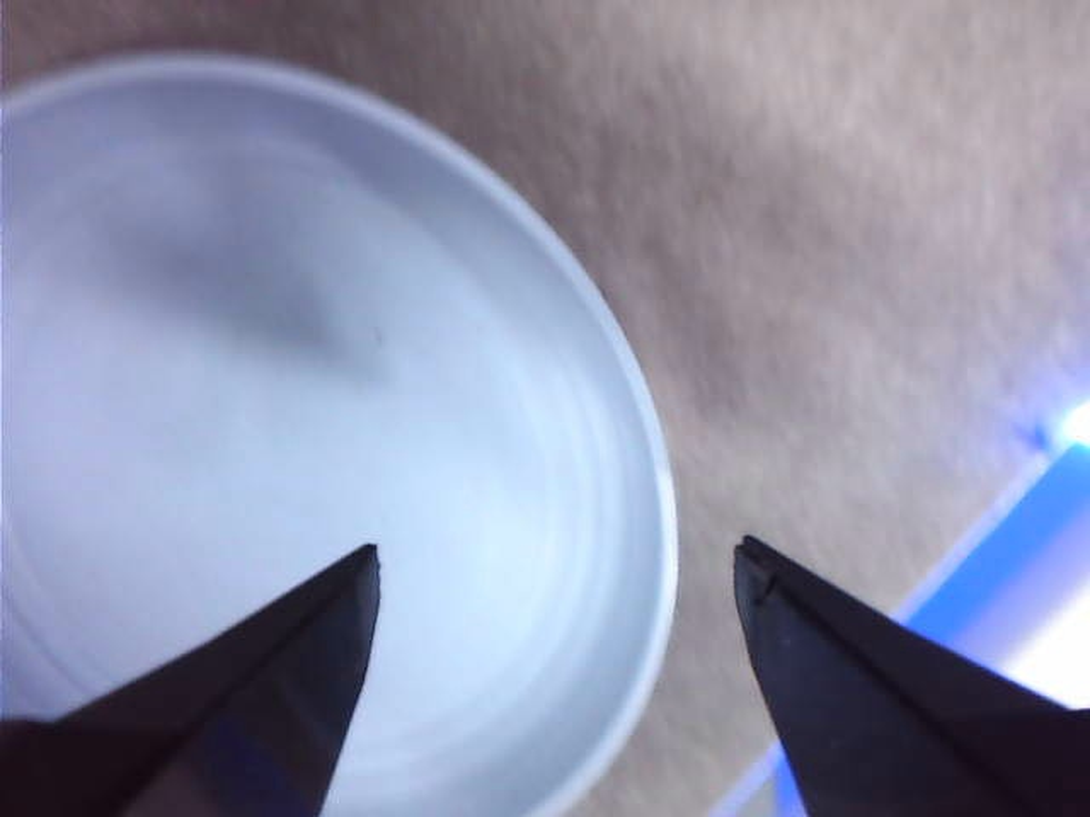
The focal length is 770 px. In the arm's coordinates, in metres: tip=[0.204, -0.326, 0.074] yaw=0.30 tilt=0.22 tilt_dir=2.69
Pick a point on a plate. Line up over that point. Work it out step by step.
Plate: at (300, 339)
Where the gripper would land: (602, 483)
Error right in the image ≈ -0.074 m
Error up in the image ≈ 0.032 m
Image right, in the arm's axes = (cos(yaw), sin(yaw)) = (cos(0.30), sin(0.30)) = (0.955, 0.296)
Image up, in the arm's axes = (-sin(yaw), cos(yaw)) = (-0.296, 0.955)
Move = error right · image right + error up · image up = -0.074 · (0.955, 0.296) + 0.032 · (-0.296, 0.955) = (-0.080, 0.009) m
Target = tip + move = (0.204, -0.326) + (-0.080, 0.009) = (0.124, -0.317) m
Length of the move = √((-0.080)² + 0.009²) = 0.081 m
Lined up to begin with (within 0.02 m)? 0.081 ≥ 0.02, so no
